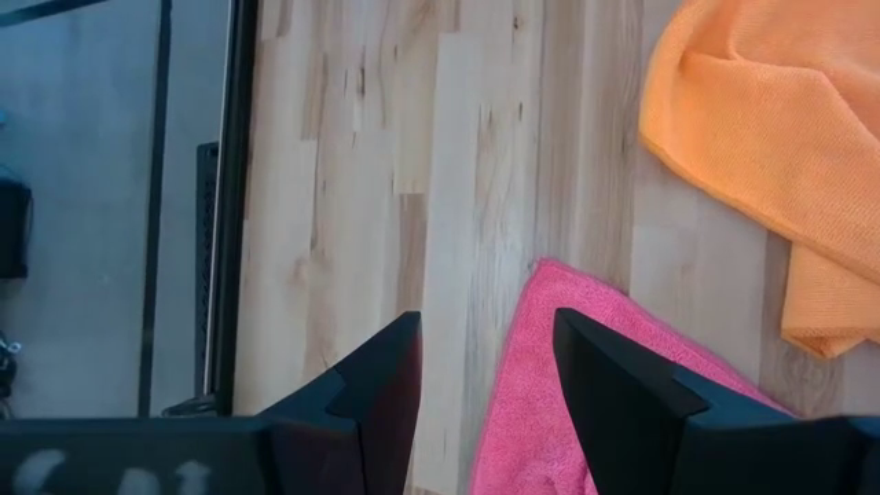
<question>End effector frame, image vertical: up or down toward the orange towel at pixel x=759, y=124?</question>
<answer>Up.</answer>
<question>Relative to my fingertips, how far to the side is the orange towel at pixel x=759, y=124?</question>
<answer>20.5 cm to the right.</answer>
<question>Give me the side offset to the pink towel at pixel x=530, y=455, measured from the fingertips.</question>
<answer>5.9 cm to the right.</answer>
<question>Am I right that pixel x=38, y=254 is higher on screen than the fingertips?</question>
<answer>Yes.</answer>
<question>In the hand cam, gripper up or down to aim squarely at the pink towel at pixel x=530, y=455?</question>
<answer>Down.</answer>
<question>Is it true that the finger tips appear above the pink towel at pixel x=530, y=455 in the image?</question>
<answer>Yes.</answer>
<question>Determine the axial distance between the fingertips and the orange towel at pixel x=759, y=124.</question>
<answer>21.8 cm.</answer>
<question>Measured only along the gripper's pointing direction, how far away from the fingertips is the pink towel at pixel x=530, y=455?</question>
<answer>18.7 cm.</answer>
